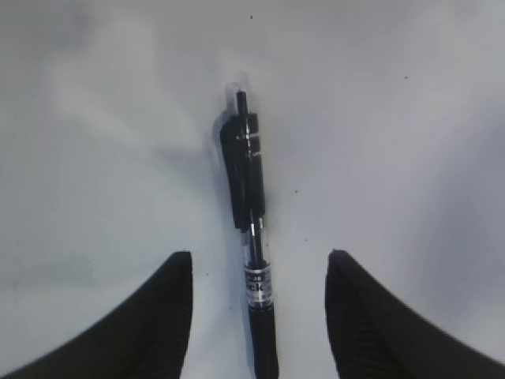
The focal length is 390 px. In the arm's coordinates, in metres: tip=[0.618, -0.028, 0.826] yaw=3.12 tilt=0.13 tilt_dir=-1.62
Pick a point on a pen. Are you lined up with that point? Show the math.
Pen: pixel (250, 238)
Going straight down, the gripper lands at: (258, 226)
Error right in the picture ≈ -0.004 m
Error up in the picture ≈ -0.005 m
Picture right, in the arm's axes = (cos(yaw), sin(yaw)) = (cos(3.12), sin(3.12)) = (-1.000, 0.022)
Picture up, in the arm's axes = (-sin(yaw), cos(yaw)) = (-0.022, -1.000)
Move = error right * picture right + error up * picture up = -0.004 * (-1.000, 0.022) + (-0.005) * (-0.022, -1.000) = (0.004, 0.005) m
New position = tip + move = (0.618, -0.028) + (0.004, 0.005) = (0.622, -0.023) m
Distance to move = sqrt(0.004^2 + 0.005^2) = 0.006 m
Lined up (within 0.02 m)? 0.006 < 0.02, so yes
